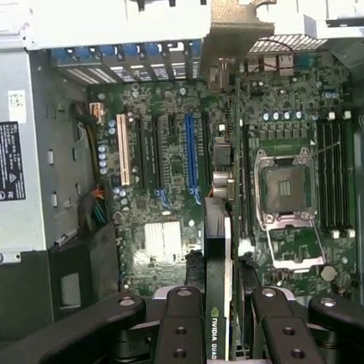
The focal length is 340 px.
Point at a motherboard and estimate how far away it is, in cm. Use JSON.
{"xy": [170, 235], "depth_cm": 42.4}
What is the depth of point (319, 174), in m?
0.429
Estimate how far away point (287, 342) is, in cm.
8.2
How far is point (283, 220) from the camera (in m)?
0.427
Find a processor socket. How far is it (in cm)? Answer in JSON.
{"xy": [287, 188], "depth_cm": 42.8}
